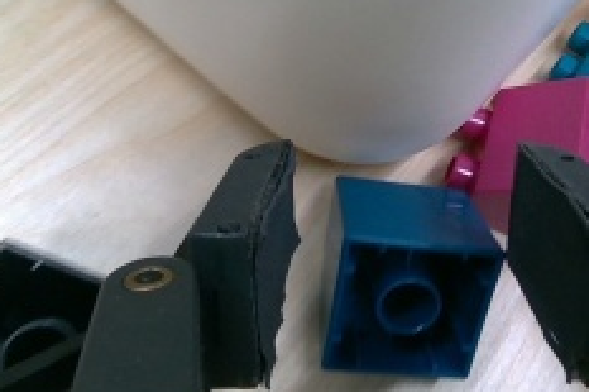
**If x were measured leftward from the right edge, which of the blue brick at pixel 420,259 and the image centre would have the higher x, the object or the centre?**
the centre

**If the photo were mistakenly rotated 180 degrees and then flipped top-to-bottom, which side of centre would the magenta block at pixel 570,115 be on, left or right?**
left

**Suppose the robot is aiming for the magenta block at pixel 570,115 but is positioned above the blue brick at pixel 420,259 by mistake. To fix this, should it move left or right?**
right

